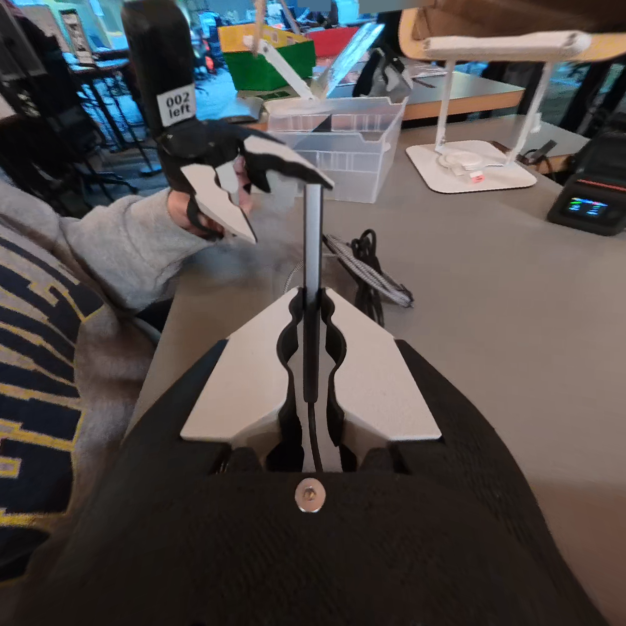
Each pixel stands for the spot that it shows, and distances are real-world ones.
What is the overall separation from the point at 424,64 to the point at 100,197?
103.36 inches

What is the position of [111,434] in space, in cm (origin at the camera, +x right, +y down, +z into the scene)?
(-16.5, 9.9, 21.4)

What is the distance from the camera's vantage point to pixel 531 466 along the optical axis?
6.89 inches

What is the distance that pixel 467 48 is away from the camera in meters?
0.376

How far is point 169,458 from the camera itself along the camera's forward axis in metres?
0.060

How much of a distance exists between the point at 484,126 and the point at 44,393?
2.927 feet

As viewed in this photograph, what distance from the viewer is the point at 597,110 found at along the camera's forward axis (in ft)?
5.368

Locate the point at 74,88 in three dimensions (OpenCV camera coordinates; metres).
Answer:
(-1.762, -1.663, 1.943)

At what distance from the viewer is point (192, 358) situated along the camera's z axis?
0.847 ft

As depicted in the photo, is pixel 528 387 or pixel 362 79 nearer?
pixel 528 387

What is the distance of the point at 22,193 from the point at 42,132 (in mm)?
2415

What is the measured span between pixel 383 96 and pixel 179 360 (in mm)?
854

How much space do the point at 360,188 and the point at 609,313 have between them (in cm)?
32.7

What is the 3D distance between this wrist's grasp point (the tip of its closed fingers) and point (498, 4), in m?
0.509

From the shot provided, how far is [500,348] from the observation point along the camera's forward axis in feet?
0.773

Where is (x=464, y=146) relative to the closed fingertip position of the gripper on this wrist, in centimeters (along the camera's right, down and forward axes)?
(31.5, -33.3, 39.3)

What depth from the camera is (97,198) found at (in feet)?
7.477

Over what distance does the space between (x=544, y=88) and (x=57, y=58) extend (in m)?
2.843

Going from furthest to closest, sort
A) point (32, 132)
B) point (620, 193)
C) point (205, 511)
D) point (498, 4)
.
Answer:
point (32, 132) > point (498, 4) > point (620, 193) > point (205, 511)

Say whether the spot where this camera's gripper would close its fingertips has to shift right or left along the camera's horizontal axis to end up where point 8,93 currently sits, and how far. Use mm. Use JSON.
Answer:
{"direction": "left", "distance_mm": 820}

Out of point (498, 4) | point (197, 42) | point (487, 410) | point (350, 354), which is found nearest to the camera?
point (350, 354)

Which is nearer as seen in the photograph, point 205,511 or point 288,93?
point 205,511

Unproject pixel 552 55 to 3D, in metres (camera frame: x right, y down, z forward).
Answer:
(0.301, -0.323, 0.330)

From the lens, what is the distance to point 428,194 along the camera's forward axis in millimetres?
433

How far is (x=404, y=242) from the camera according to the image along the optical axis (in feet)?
1.160

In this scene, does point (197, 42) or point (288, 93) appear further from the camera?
point (197, 42)

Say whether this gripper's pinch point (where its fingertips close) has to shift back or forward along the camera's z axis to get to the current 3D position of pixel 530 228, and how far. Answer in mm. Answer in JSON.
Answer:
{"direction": "forward", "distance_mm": 195}
